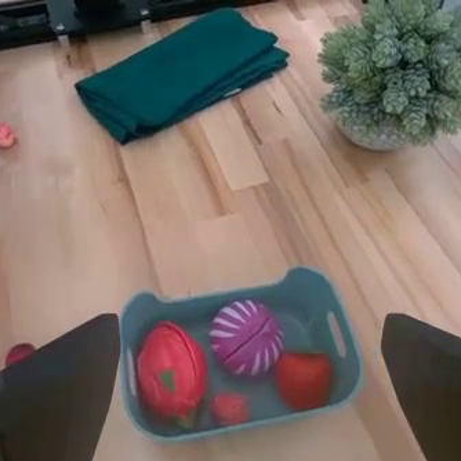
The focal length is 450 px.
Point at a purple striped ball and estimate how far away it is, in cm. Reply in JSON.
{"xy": [244, 330], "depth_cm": 31.8}
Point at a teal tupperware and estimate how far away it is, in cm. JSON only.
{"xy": [300, 297], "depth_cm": 34.6}
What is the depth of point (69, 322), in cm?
36.6
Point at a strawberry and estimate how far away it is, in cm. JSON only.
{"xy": [304, 367], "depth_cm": 31.2}
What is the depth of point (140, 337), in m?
0.32
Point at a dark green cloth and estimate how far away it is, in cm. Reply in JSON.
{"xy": [221, 54], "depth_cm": 53.1}
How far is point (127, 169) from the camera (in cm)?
45.5
